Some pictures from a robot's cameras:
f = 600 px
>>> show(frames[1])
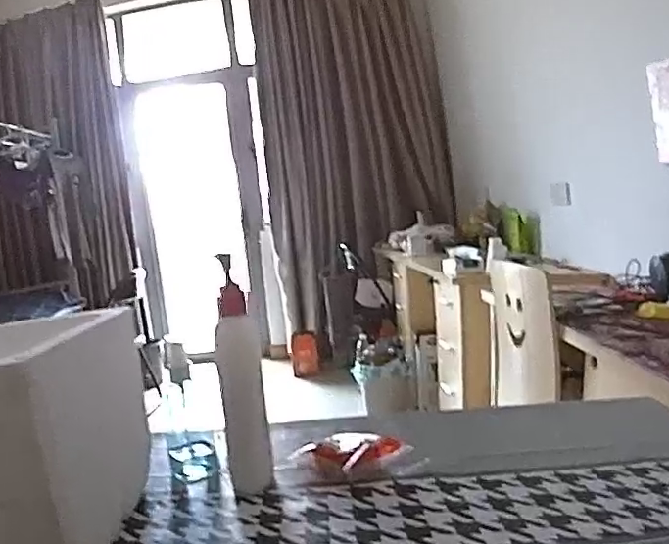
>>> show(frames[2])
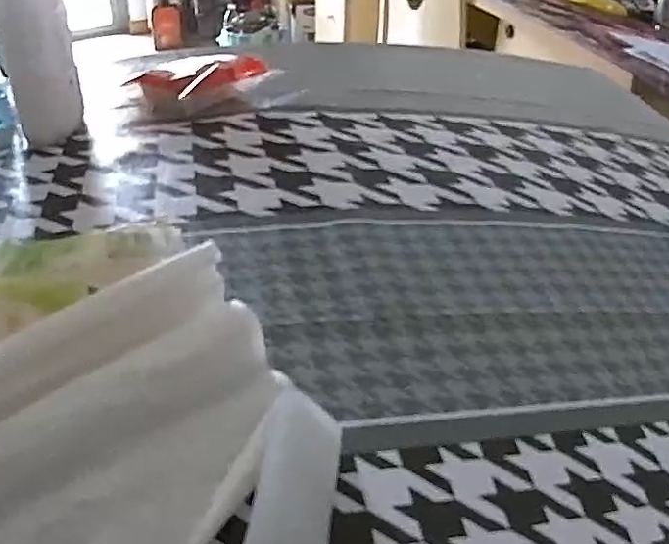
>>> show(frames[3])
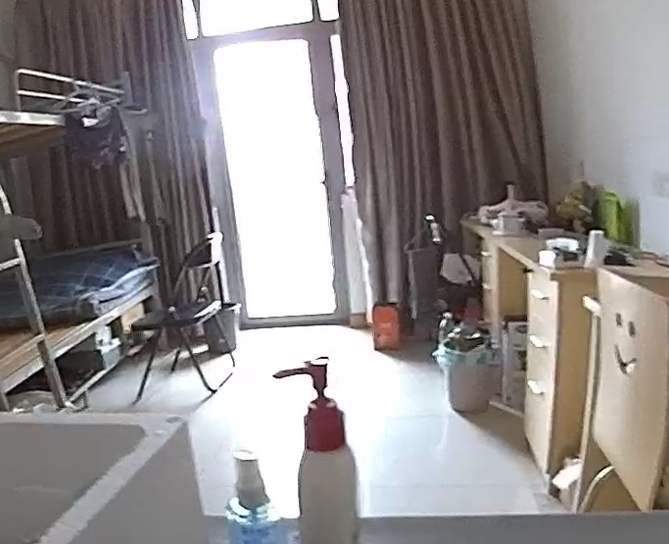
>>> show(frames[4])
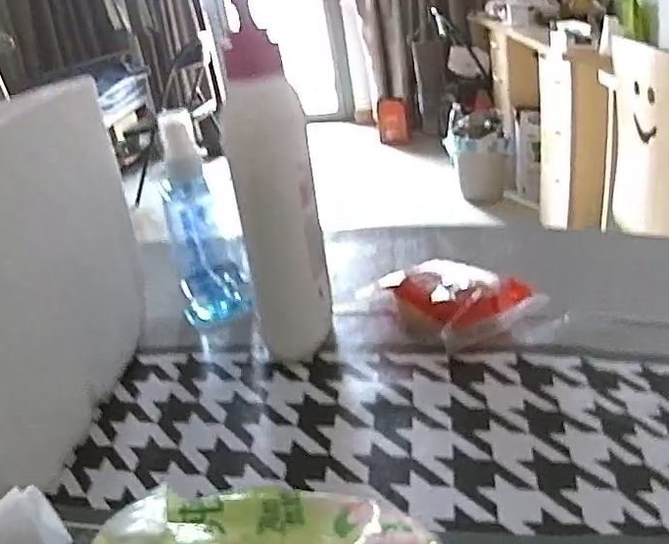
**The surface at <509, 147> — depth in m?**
2.42

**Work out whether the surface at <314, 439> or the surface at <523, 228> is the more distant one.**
surface at <523, 228>

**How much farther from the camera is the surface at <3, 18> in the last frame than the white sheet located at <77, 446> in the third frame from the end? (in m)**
3.24

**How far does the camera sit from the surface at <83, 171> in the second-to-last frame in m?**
3.81

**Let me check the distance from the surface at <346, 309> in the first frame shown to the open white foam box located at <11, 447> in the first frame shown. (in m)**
3.19

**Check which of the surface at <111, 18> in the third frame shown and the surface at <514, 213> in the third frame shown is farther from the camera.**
surface at <111, 18> in the third frame shown

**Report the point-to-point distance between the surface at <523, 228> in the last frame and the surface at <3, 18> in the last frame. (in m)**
4.11

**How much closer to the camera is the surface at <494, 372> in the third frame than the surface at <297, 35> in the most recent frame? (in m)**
1.09

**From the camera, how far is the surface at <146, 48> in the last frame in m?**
3.40

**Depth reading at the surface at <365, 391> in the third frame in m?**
2.85

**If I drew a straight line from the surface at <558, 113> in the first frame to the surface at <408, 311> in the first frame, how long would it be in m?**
1.18

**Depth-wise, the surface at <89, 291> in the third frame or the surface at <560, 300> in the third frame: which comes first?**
surface at <560, 300> in the third frame

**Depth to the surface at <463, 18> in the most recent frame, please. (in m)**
3.32

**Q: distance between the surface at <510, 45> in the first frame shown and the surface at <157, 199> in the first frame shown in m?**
2.51

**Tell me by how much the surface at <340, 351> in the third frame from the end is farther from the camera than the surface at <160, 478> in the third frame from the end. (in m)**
0.05

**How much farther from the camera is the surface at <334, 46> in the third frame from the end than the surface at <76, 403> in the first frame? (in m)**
0.12

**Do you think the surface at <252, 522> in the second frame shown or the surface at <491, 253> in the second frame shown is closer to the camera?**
surface at <252, 522> in the second frame shown

